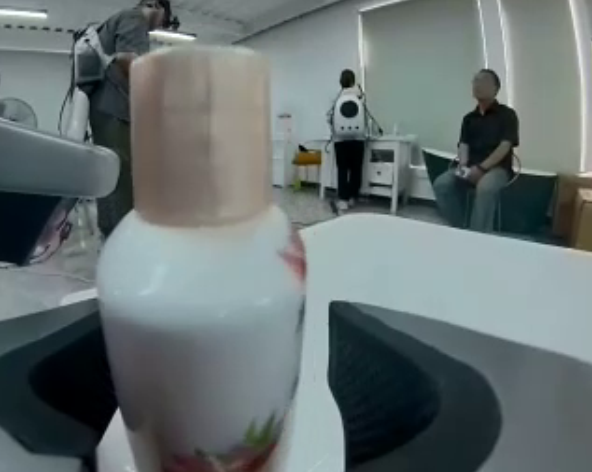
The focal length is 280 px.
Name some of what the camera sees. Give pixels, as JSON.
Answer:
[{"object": "bottle", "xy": [195, 316]}]

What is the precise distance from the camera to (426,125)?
138.59 inches

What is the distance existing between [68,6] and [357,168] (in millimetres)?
4694

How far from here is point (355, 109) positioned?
290.6cm

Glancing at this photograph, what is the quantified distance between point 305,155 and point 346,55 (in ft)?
5.61

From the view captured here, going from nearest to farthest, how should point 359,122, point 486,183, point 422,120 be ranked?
point 486,183 < point 359,122 < point 422,120

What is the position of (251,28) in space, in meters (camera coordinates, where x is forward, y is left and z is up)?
(4.302, 0.673, 3.812)

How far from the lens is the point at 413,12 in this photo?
10.043 feet

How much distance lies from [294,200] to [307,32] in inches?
112.15

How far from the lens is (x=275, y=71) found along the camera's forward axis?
4465 millimetres

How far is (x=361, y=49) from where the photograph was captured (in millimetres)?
3600

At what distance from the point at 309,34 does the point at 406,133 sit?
225.4 centimetres

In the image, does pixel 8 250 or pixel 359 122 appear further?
pixel 359 122

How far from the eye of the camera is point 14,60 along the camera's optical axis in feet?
9.08

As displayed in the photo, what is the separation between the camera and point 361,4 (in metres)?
3.33

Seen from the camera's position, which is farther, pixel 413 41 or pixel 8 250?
pixel 413 41

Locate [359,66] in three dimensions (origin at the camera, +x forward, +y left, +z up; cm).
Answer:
(369.6, -103.1, 239.7)

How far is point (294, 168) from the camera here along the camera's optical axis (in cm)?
448.4
